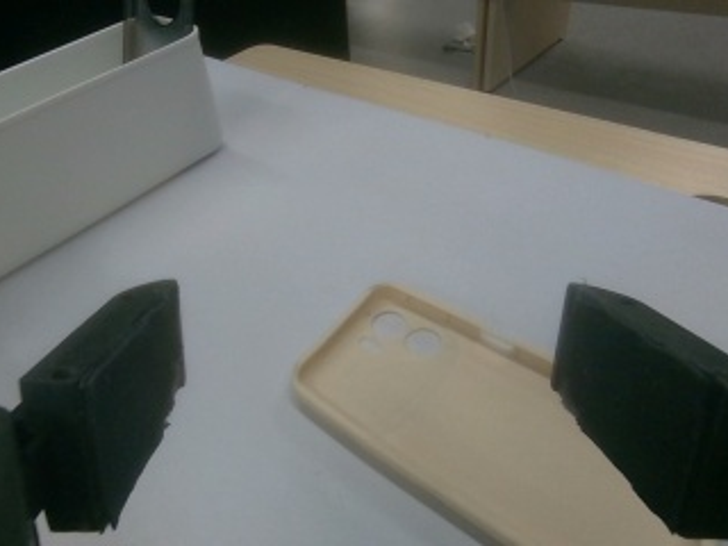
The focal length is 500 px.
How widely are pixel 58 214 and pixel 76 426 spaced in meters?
0.318

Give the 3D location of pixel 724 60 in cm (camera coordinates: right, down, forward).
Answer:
(123.3, -73.2, 180.6)

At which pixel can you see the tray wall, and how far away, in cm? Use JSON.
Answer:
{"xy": [12, 171], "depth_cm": 28.7}

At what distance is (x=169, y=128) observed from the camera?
356 millimetres

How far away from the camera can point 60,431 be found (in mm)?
61

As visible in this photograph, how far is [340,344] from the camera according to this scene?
25.2cm

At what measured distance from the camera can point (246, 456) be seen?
0.706ft

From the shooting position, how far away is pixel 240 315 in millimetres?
274

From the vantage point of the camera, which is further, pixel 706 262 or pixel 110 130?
pixel 110 130

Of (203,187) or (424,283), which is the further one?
(203,187)

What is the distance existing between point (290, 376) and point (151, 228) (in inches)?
6.72

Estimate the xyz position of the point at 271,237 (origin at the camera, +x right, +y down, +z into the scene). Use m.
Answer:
(-0.061, -0.023, 0.320)

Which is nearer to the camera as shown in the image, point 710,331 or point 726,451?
point 726,451

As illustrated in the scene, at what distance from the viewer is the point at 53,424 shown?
0.061 meters

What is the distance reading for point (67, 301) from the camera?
0.294m

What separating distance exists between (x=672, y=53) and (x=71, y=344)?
2302 millimetres

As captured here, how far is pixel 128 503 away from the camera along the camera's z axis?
20.3 cm

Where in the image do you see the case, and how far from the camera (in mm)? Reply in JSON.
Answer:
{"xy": [444, 428], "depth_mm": 216}

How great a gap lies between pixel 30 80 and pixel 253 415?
31.8 cm
